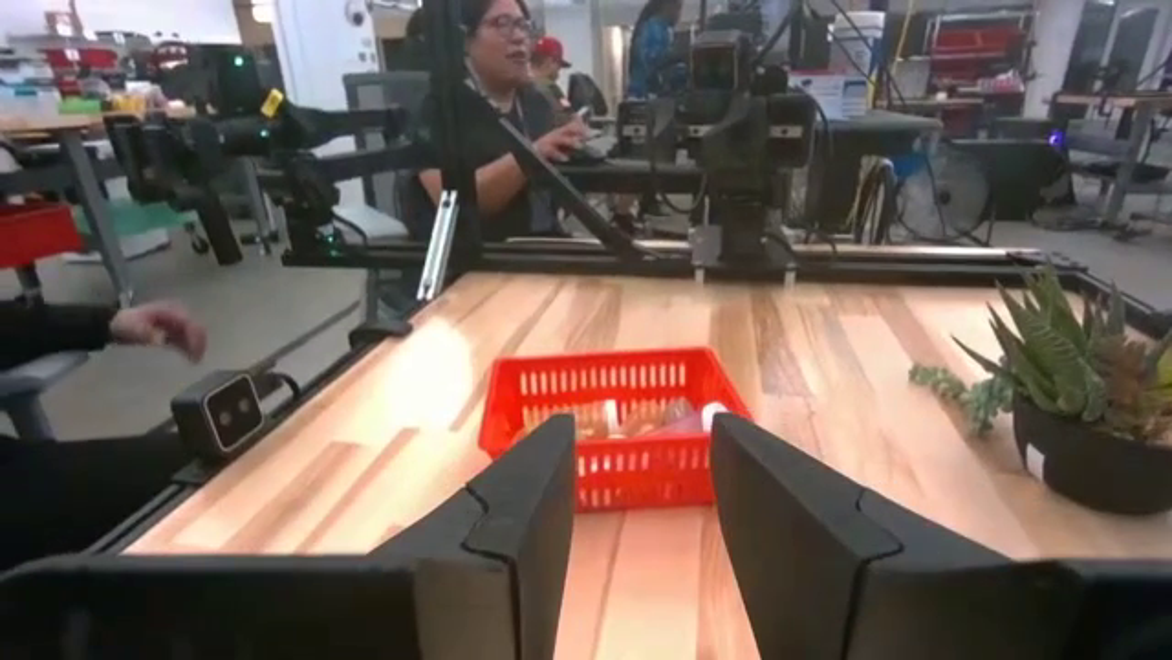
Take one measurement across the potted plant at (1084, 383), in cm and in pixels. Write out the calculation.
Physical span ≈ 9.4 cm
Opposite edges: (1023, 460), (1125, 333)
Span in the image = √((1125 - 1023)² + (460 - 333)²) = 163 px
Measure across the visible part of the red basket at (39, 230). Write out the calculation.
Physical span ≈ 23.5 cm
Opposite edges: (41, 204), (41, 257)
Span in the image = 257 - 204 = 53 px
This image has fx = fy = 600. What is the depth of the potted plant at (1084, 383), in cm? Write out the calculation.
Distance from the camera = focal length × physical span / span in the image = 600 × 9.4 / 163 = 34.6 cm
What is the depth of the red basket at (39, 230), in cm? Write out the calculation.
Distance from the camera = focal length × physical span / span in the image = 600 × 23.5 / 53 = 266.0 cm
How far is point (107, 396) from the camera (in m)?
2.29
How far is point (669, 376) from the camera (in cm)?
43.1
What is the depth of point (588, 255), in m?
0.80
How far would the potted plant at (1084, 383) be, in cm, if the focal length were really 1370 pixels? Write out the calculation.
Distance from the camera = focal length × physical span / span in the image = 1370 × 9.4 / 163 = 79.0 cm
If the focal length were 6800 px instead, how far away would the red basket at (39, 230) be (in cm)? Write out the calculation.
Distance from the camera = focal length × physical span / span in the image = 6800 × 23.5 / 53 = 3015.1 cm
